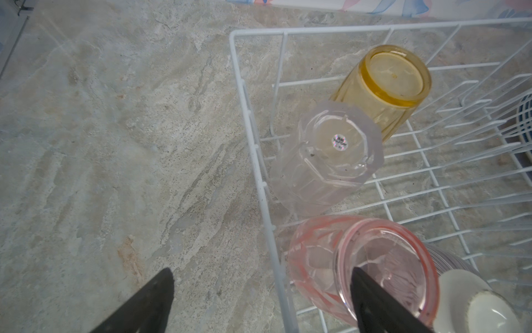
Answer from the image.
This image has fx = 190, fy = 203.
**Question:** If the pink tumbler near 390,264 slid sideways at a constant speed, which way, right or left, would get it out of the photo sooner?
**Answer:** right

**Question:** In photo terms, if a rope tied to the dish rack near 458,150 is pulled leftwards, does the dish rack near 458,150 move toward the centre or away from the centre?
**Answer:** toward the centre

